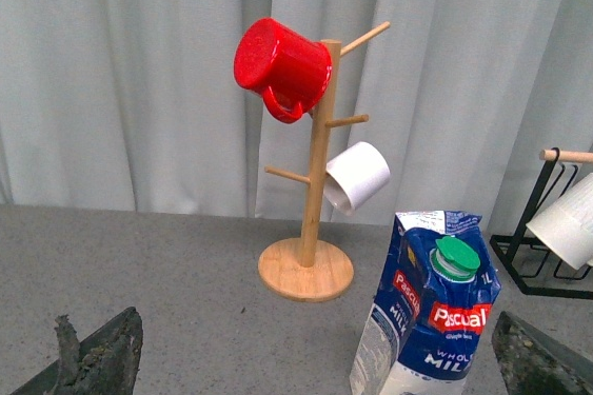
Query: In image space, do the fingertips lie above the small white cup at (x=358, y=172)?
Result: No.
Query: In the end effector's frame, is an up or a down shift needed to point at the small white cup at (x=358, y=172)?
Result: Down.
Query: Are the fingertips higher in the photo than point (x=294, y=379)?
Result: Yes.
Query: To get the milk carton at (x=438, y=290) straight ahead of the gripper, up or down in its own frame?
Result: Down.
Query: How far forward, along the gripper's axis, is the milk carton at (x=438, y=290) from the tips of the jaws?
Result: Approximately 0.144 m.
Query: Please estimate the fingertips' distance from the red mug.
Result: Approximately 0.331 m.
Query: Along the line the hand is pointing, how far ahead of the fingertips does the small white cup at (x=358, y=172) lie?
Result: Approximately 0.397 m.
